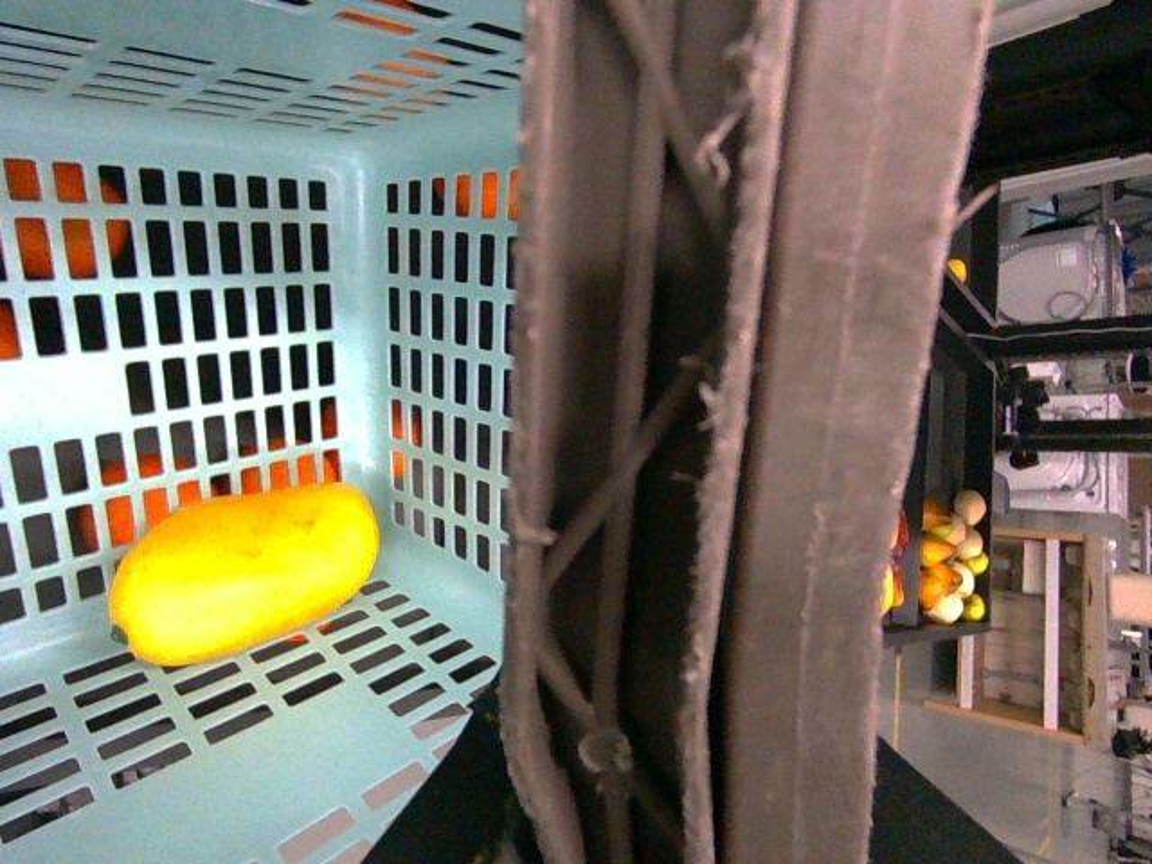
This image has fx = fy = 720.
How much does the orange-yellow mango measure along its longest side? [cm]

It's about 10.1 cm long.

Is the orange-yellow mango more than 10 cm wide, edge to edge? Return a boolean.

false

Depth reading at the orange-yellow mango? [cm]

Roughly 25.7 cm from the viewpoint.

